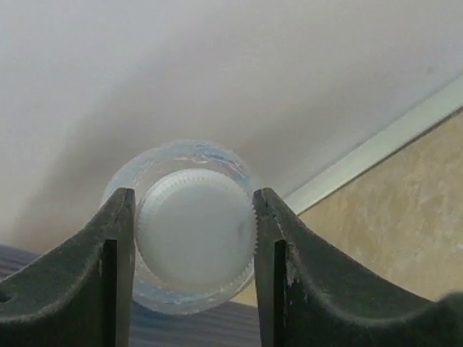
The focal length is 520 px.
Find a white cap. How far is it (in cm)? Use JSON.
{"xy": [195, 215], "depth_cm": 12.3}
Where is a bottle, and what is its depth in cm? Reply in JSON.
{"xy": [191, 180], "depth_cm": 12.5}
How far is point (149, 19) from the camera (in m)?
0.274
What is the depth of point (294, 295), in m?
0.084
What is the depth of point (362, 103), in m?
0.365
